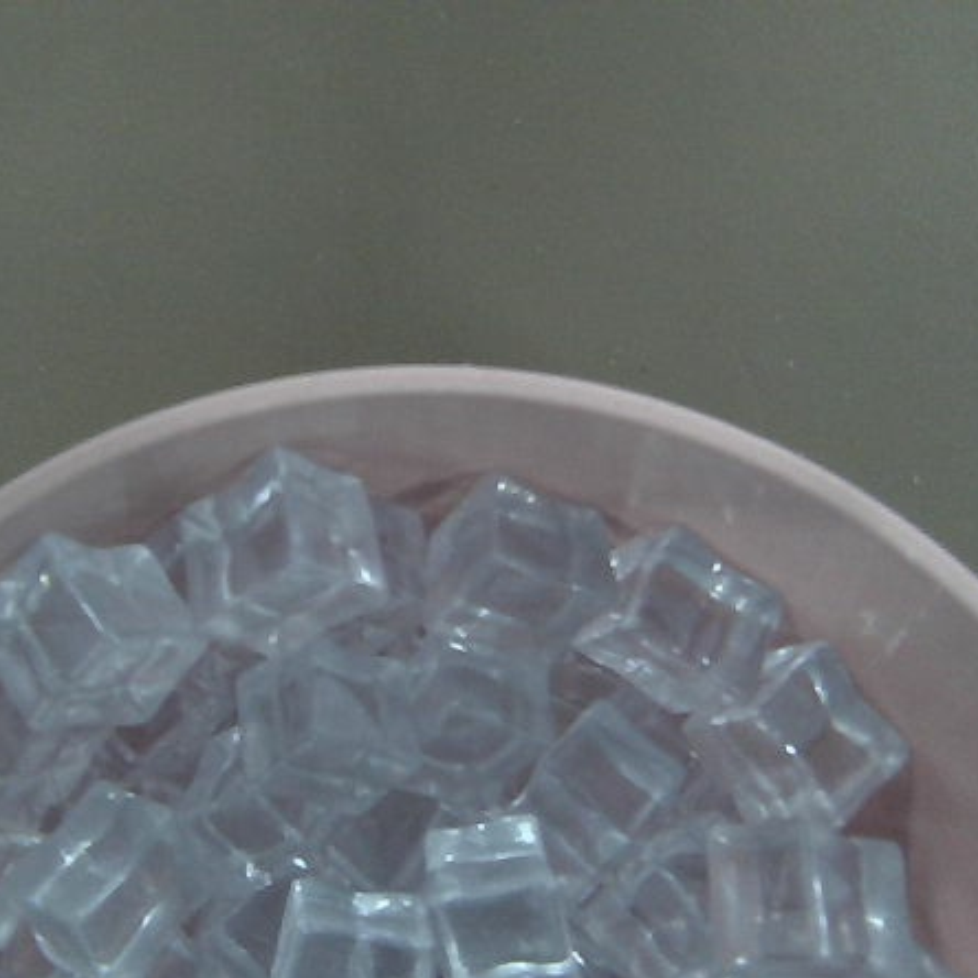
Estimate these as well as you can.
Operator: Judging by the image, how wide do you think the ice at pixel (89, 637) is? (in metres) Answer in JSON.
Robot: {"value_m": 0.028}
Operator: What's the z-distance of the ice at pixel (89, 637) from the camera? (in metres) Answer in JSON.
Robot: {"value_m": 0.152}
